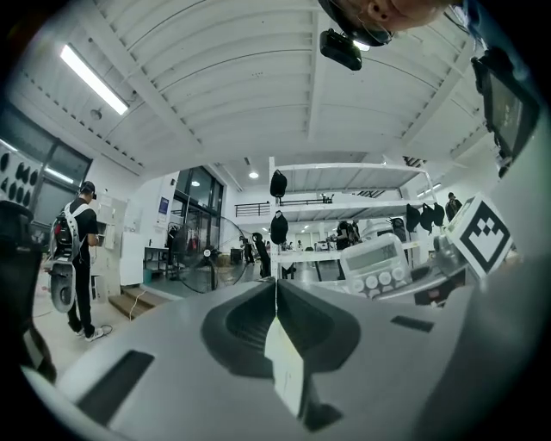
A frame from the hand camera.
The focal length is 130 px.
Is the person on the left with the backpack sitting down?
No, they're standing.
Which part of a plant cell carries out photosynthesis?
The chloroplast
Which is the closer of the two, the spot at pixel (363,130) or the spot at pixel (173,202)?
The spot at pixel (363,130)
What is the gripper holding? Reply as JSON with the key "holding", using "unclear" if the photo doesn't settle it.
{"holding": "unclear"}
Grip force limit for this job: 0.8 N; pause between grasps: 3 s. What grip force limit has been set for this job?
0.8 N
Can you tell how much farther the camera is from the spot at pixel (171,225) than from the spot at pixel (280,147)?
1.38 m
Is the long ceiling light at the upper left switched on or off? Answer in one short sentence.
The long ceiling light is switched on.
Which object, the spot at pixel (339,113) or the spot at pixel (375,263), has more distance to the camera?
The spot at pixel (339,113)
